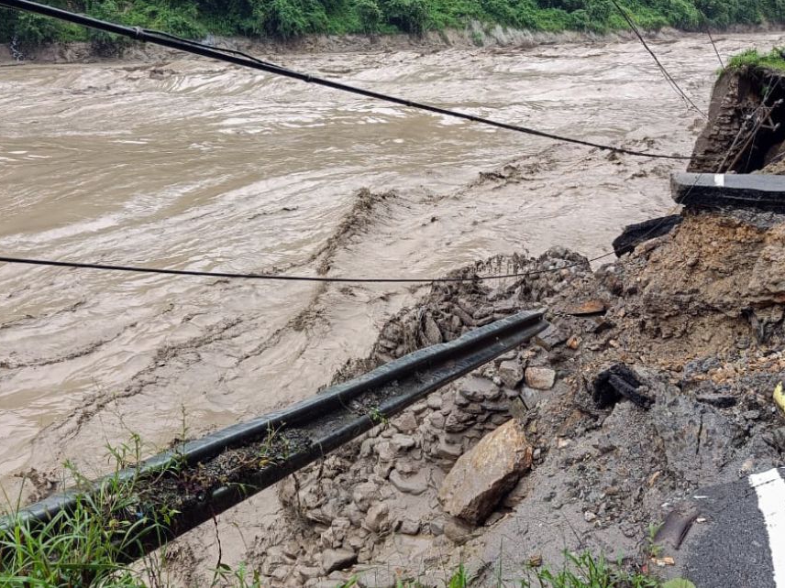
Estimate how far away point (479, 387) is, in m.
4.70
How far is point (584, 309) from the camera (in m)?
5.32
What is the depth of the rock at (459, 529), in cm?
350.0
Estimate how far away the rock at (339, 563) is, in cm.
367.8
